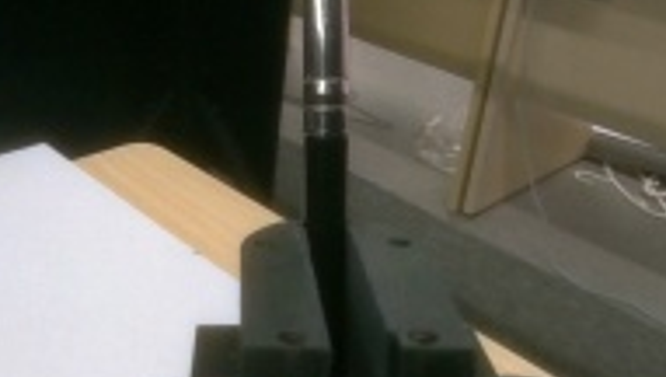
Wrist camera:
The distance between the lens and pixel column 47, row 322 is 15.8 inches.
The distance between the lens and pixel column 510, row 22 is 66.3 inches.
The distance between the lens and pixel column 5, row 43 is 37.9 inches.
